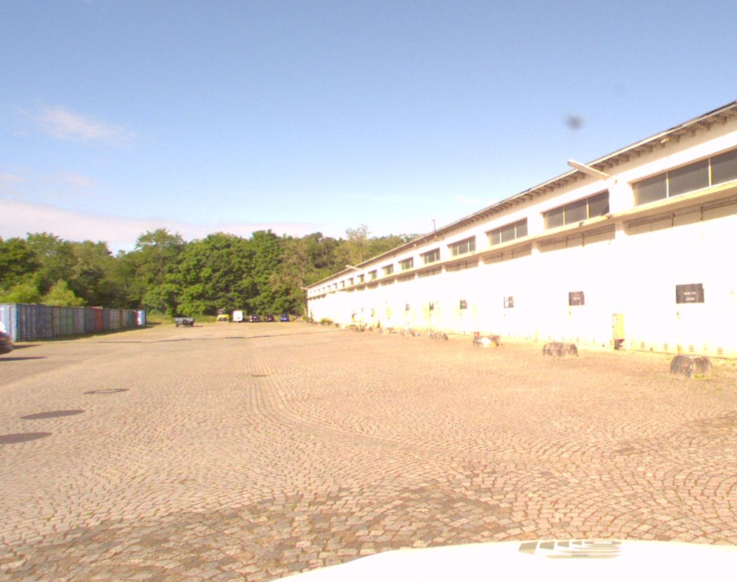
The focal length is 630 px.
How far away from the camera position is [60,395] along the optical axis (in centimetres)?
1556

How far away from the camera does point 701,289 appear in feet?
45.3

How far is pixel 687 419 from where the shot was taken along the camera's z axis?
740 centimetres

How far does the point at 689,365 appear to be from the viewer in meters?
10.8

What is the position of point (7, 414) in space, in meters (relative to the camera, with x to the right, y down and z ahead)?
(-5.74, 2.08, 13.04)

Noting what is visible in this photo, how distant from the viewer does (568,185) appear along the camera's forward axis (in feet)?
66.4

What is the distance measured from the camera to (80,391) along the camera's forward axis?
1606 cm

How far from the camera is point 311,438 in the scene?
842 cm

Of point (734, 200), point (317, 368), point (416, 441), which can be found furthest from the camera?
point (317, 368)

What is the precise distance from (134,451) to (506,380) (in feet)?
21.8

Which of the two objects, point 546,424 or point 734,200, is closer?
point 546,424

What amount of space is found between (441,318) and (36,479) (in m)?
29.5

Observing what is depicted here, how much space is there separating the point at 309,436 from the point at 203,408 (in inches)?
161

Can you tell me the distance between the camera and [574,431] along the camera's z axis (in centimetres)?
735

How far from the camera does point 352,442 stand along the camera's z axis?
7.91 meters

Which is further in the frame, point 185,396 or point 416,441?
point 185,396

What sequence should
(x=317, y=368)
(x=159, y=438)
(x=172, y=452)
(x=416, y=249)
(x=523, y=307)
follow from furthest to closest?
1. (x=416, y=249)
2. (x=523, y=307)
3. (x=317, y=368)
4. (x=159, y=438)
5. (x=172, y=452)

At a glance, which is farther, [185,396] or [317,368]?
[317,368]

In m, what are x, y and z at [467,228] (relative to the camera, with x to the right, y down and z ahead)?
(4.91, -3.04, 30.82)

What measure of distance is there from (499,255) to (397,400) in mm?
17081

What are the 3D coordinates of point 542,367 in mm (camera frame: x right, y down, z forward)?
(4072, 1777, 14453)

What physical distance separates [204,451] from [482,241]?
22141mm

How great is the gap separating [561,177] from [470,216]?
9.44 meters
